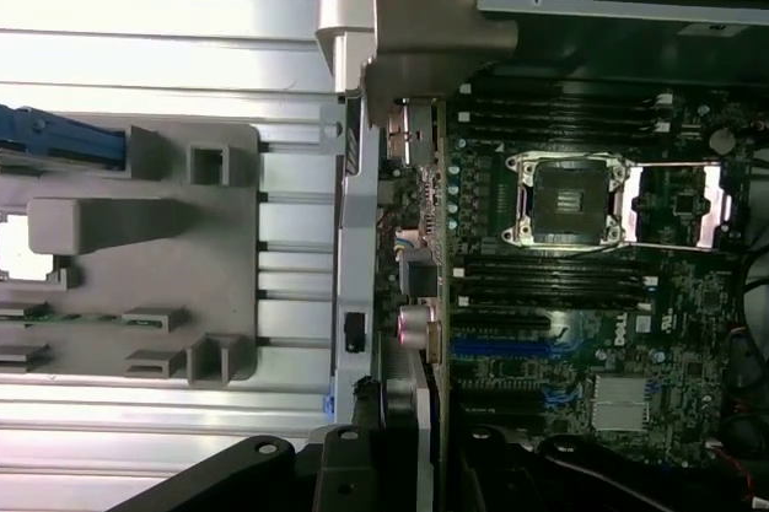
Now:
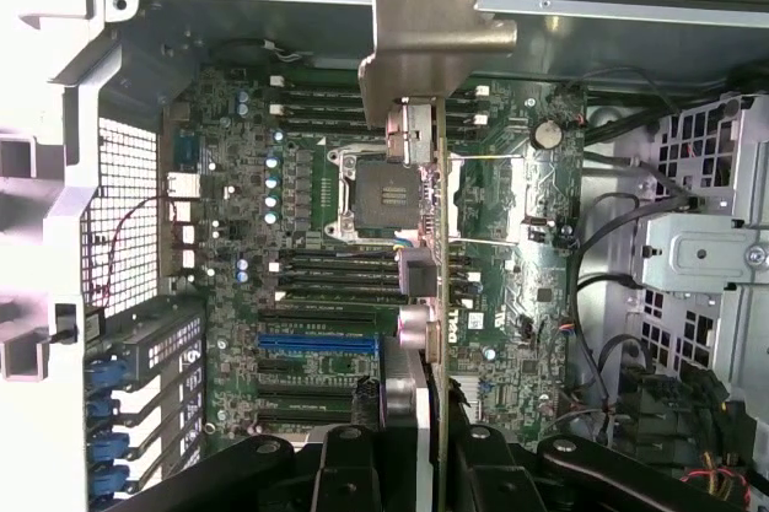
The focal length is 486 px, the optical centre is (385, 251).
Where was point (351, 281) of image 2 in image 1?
[523, 286]
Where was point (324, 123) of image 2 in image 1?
[502, 130]
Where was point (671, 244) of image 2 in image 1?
out of view
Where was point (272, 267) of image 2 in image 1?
[456, 272]
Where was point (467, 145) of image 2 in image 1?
[640, 152]
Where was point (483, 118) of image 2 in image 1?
[666, 126]
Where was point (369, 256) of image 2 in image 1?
[542, 261]
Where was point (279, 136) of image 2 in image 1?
[462, 143]
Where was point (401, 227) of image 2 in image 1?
[573, 233]
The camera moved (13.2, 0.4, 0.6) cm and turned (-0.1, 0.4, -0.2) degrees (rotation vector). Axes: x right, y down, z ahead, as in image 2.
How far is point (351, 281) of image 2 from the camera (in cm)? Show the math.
Match in image 1: (523, 286)
Lens distortion: small
Without the rotation = (523, 286) rotated by (0.1, -0.4, 0.2) degrees = (519, 286)
Disparity in x = 519 - 351 = 168 px
Pixels from centre = 519 - 385 = 134 px
Depth = (focal length * move right - pixels from centre * move ahead) / disparity = (486 * 13.2 - 134 * 0.6) / 168 = (6415.2 - 80.4) / 168 = 6334.8 / 168 = 37.7 cm
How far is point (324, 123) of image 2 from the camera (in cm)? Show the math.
Match in image 1: (502, 130)
Lens distortion: small
Without the rotation = (502, 130) rotated by (0.1, -0.4, 0.2) degrees = (499, 130)
Disparity in x = 499 - 324 = 175 px
Pixels from centre = 499 - 385 = 114 px
Depth = (focal length * move right - pixels from centre * move ahead) / disparity = (486 * 13.2 - 114 * 0.6) / 175 = (6415.2 - 68.4) / 175 = 6346.8 / 175 = 36.3 cm
